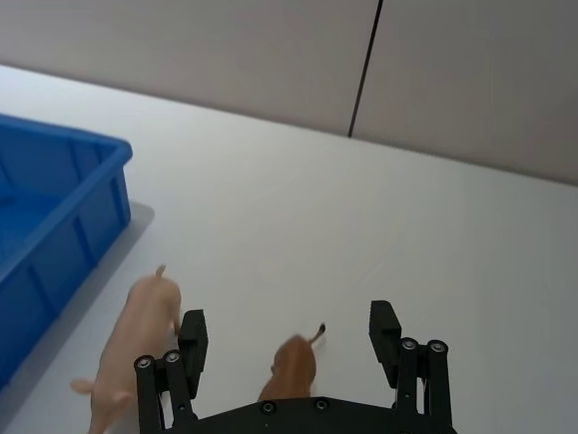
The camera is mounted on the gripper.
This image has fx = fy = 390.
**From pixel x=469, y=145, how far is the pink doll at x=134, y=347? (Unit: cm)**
42.7 centimeters

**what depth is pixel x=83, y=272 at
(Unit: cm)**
28.0 centimeters

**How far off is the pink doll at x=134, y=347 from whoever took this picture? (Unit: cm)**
20.0 centimeters

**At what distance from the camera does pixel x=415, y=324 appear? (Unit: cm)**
28.9 centimeters

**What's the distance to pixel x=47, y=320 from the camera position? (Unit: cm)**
24.8 centimeters

